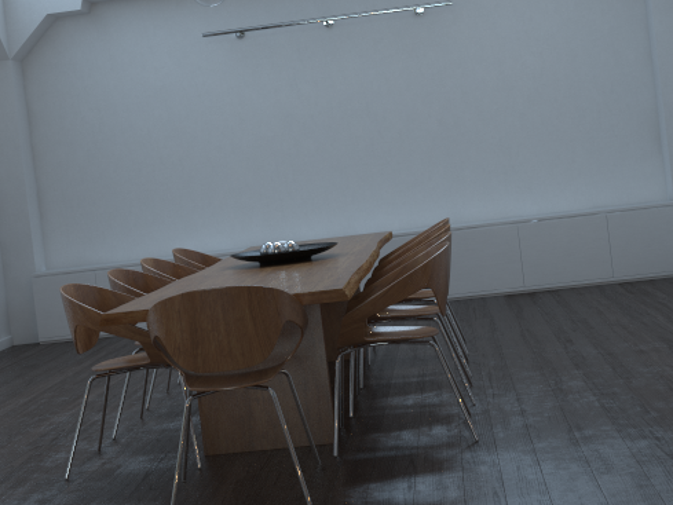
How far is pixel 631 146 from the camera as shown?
10.7m

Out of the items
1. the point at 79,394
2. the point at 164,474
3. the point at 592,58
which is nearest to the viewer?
the point at 164,474

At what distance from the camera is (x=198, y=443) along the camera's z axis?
5804 mm

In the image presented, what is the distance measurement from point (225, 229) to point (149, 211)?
716 mm

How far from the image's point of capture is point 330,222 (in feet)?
35.9

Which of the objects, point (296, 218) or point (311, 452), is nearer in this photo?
point (311, 452)

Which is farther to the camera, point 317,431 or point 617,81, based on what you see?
point 617,81

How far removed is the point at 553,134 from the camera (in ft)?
35.1

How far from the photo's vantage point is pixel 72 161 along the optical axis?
11092mm

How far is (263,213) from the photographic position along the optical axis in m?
11.0

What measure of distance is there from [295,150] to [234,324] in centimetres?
653

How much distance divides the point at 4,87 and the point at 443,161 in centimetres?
397

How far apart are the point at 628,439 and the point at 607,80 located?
20.5ft

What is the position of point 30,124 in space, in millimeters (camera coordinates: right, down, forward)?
(-2802, -1174, 11100)

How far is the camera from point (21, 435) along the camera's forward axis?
6.54 metres

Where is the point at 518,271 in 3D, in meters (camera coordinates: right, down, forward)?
(1.53, 0.16, 10.37)

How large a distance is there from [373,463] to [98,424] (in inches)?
83.6

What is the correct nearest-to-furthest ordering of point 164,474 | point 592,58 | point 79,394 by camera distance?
point 164,474 → point 79,394 → point 592,58

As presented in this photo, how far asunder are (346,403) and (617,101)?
5329mm

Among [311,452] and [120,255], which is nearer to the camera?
[311,452]

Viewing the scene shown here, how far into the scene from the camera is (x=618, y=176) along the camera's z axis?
10692 mm

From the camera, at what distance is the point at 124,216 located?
11.1m

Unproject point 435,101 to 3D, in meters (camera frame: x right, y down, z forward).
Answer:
(0.88, -1.34, 10.77)
